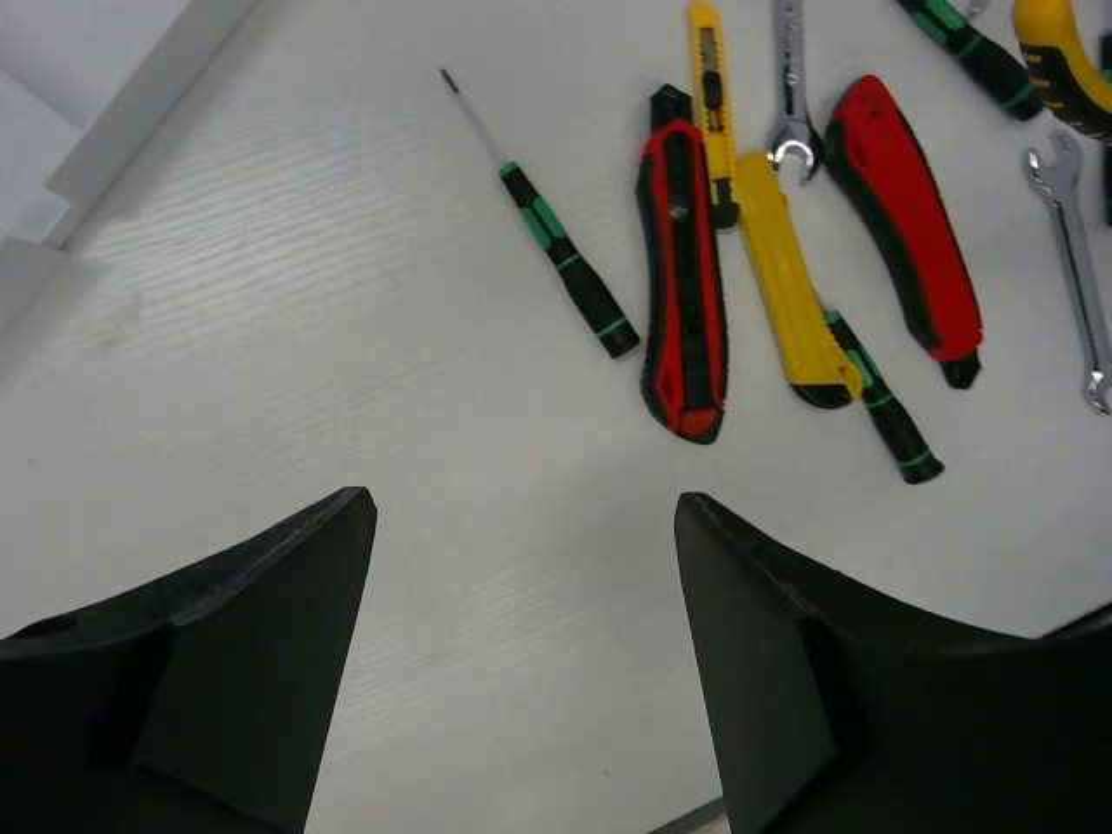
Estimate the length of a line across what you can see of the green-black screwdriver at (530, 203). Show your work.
Physical span ≈ 14.7 cm
Edges: (443, 68), (627, 352)
Span in pixels = √((627 − 443)² + (352 − 68)²) = 338 px
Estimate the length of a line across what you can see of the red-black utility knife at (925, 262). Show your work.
Physical span ≈ 15.0 cm
Edges: (844, 98), (979, 369)
Span in pixels = √((979 − 844)² + (369 − 98)²) = 303 px
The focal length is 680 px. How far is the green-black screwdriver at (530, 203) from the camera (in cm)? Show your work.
Distance = focal length × physical span ÷ span in pixels = 680 × 14.7 ÷ 338 = 29.6 cm
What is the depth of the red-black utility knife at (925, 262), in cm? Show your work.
Distance = focal length × physical span ÷ span in pixels = 680 × 15.0 ÷ 303 = 33.7 cm
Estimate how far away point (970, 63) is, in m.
0.321
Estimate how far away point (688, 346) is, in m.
0.305
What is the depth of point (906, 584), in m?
0.354
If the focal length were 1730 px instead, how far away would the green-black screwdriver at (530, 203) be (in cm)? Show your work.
Distance = focal length × physical span ÷ span in pixels = 1730 × 14.7 ÷ 338 = 75.2 cm
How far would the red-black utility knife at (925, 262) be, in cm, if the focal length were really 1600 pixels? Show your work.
Distance = focal length × physical span ÷ span in pixels = 1600 × 15.0 ÷ 303 = 79.2 cm
